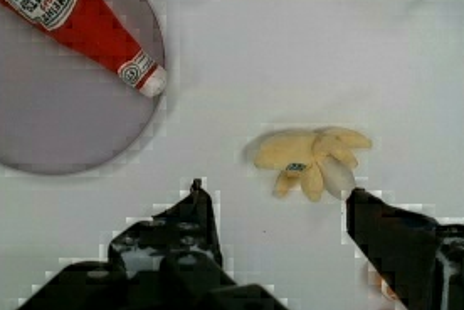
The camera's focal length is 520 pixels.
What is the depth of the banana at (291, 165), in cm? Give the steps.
True size ≈ 11.4 cm
Edge pixels: (256, 167), (357, 162)
Size in the image = sqrt((357 - 256)^2 + (167 - 162)^2) = 101 px
Depth = focal length * true size / size in the image = 520 * 11.4 / 101 = 58.7 cm
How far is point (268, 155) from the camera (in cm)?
59.0
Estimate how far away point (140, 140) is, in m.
0.592
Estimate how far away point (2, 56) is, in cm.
57.5
